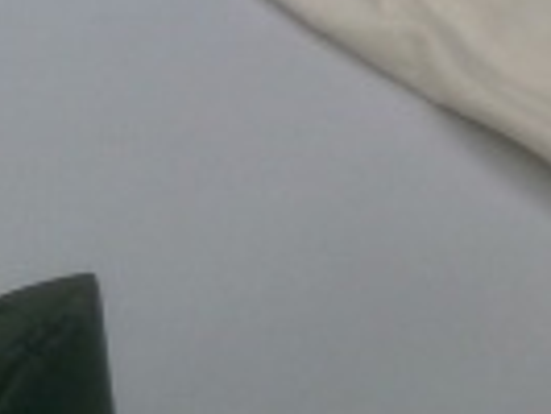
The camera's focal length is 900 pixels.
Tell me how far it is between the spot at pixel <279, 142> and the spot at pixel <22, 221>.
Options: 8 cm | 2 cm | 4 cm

8 cm

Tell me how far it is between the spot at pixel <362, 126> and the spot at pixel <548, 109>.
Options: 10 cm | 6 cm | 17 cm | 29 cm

6 cm

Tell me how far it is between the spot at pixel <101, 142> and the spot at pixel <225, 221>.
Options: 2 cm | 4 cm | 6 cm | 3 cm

6 cm

